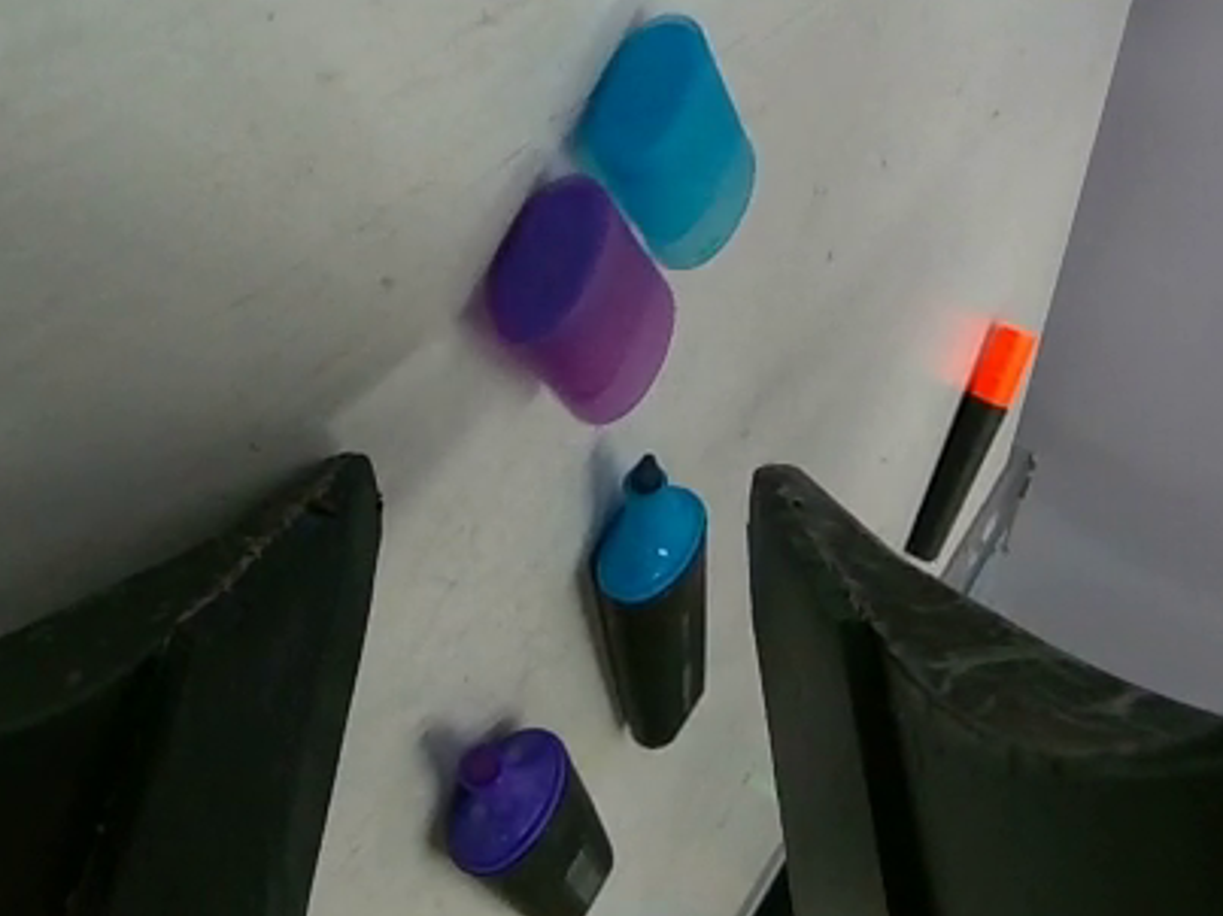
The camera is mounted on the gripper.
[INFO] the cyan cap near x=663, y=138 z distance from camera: 165 millimeters
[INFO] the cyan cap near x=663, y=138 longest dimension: 35 millimeters
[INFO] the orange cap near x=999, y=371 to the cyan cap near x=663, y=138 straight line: 365 millimeters
